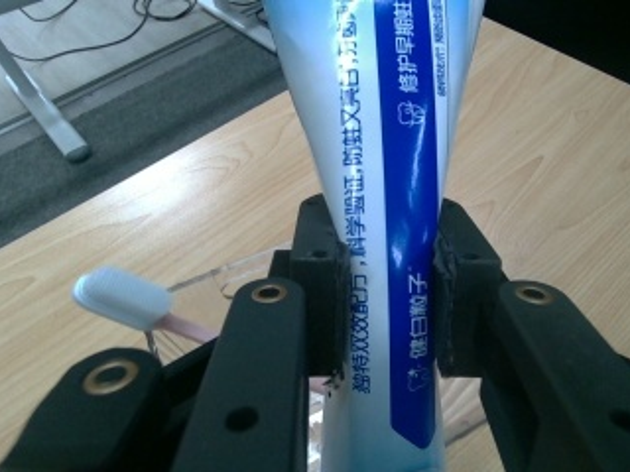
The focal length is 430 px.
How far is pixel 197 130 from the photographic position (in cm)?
128.4

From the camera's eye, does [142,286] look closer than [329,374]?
No

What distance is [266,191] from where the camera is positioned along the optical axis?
337mm

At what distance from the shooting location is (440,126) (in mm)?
86

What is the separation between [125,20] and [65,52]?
0.244 m

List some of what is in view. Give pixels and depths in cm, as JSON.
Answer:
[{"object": "white-headed toothbrush", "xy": [123, 295], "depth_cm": 13.6}, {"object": "blue-and-white toothpaste tube", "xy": [380, 148], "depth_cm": 8.5}]

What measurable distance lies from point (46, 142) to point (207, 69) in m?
0.532

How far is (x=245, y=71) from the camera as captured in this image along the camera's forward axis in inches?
56.69

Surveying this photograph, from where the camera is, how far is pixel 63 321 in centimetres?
28.5

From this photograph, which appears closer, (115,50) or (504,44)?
(504,44)

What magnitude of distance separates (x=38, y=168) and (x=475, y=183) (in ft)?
4.156

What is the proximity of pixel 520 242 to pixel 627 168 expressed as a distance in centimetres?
13.0

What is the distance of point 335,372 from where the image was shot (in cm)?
8.8

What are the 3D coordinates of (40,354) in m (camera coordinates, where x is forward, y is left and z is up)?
(0.273, 0.167, -0.073)

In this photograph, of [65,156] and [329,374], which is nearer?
[329,374]

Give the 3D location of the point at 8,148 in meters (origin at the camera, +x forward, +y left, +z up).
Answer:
(1.277, 0.868, 0.250)

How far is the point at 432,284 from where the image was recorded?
8.8cm

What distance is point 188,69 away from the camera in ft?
4.770
